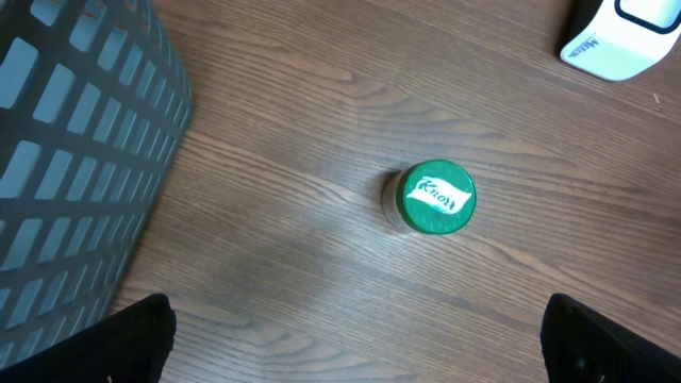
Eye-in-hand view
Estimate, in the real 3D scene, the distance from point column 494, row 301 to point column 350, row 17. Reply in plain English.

Straight-line distance, point column 494, row 301 to point column 350, row 17: 35.6 cm.

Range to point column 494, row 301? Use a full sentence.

Along the camera's viewing axis, point column 494, row 301 is 38.1 cm out.

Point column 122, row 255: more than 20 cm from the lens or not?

Yep

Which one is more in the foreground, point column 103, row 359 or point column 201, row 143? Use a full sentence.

In the depth comparison of point column 103, row 359 and point column 201, row 143, the closer one is point column 103, row 359.

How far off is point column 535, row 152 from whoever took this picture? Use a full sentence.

The camera sees point column 535, row 152 at a depth of 39.8 cm.

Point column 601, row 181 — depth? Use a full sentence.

Measured from the camera, point column 601, row 181 is 40.3 cm away.

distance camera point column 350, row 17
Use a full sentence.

Looking through the camera, point column 350, row 17 is about 38.9 cm away.

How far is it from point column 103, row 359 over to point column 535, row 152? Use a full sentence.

Point column 535, row 152 lies at a distance from point column 103, row 359 of about 43.5 cm.

